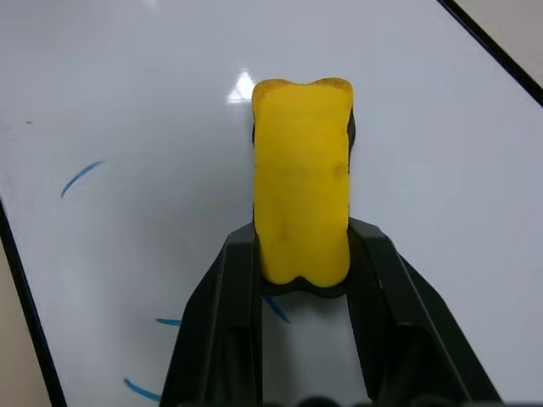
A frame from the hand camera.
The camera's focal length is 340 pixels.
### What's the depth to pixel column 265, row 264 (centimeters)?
Pixel column 265, row 264 sits about 8.8 centimeters away.

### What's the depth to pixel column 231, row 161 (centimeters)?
Pixel column 231, row 161 sits about 13.2 centimeters away.

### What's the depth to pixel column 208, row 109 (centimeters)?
Pixel column 208, row 109 sits about 14.0 centimeters away.

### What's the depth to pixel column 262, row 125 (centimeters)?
Pixel column 262, row 125 sits about 9.9 centimeters away.

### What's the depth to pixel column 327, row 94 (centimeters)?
Pixel column 327, row 94 sits about 10.1 centimeters away.

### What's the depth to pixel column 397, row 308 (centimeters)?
Pixel column 397, row 308 sits about 6.4 centimeters away.

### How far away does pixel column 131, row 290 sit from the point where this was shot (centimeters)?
Around 11.5 centimeters.

